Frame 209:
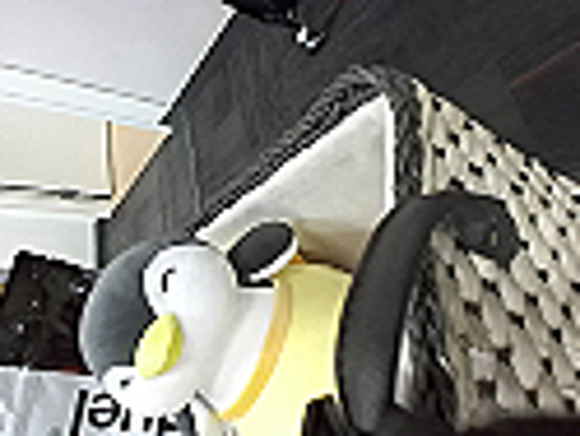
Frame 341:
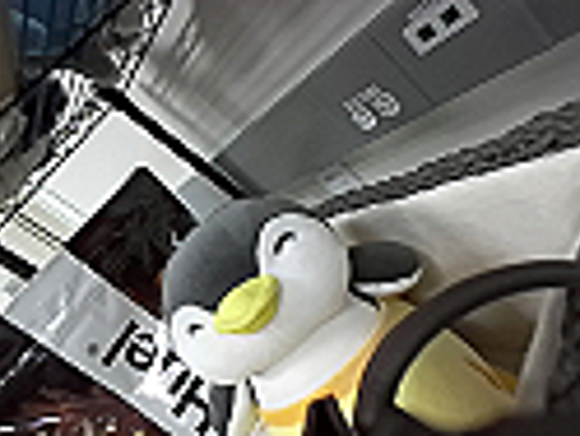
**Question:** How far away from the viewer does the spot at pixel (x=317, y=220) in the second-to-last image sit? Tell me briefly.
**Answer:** About 32.0 centimeters from the camera.

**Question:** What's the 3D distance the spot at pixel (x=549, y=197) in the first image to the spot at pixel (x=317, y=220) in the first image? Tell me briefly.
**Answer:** Around 15.5 centimeters, point to point.

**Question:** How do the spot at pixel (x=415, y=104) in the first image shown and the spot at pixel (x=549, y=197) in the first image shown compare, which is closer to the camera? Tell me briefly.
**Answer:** The spot at pixel (x=415, y=104) in the first image shown is nearer the lens.

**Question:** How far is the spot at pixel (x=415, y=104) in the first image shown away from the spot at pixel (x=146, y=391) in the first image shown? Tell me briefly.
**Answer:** Around 21.8 centimeters.

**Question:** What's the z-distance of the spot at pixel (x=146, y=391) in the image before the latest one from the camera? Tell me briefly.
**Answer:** Its depth is about 23.0 centimeters.

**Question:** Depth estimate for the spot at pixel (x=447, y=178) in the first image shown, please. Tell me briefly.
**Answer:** Its depth is about 20.8 centimeters.

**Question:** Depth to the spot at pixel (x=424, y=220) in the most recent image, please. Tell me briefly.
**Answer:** 25.7 centimeters from the camera.

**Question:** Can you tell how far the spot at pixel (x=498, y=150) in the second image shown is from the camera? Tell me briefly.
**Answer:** Looks like 21.5 centimeters.

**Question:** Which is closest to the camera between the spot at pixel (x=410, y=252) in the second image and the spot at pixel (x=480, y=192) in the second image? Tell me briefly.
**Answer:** The spot at pixel (x=480, y=192) in the second image is closest.

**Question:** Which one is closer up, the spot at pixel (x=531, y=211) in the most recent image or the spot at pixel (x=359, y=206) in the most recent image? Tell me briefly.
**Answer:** The spot at pixel (x=531, y=211) in the most recent image is closer to the camera.

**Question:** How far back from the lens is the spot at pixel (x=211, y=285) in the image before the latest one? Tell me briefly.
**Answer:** Its depth is about 23.8 centimeters.

